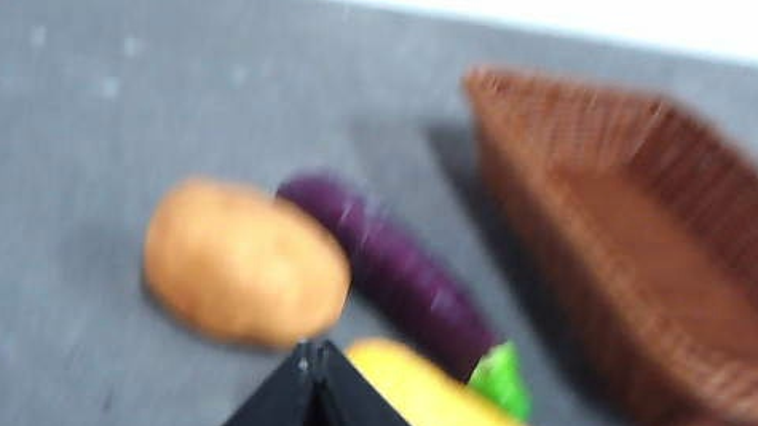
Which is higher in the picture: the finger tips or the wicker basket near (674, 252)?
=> the wicker basket near (674, 252)
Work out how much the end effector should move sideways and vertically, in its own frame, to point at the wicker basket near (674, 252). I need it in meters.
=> right 0.238 m, down 0.119 m
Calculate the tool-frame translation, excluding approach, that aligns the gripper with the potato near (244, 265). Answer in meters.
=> left 0.028 m, down 0.048 m
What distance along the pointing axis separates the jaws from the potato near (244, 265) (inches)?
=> roughly 6.0 in
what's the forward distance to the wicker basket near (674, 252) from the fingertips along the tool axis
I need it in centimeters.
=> roughly 32.9 cm
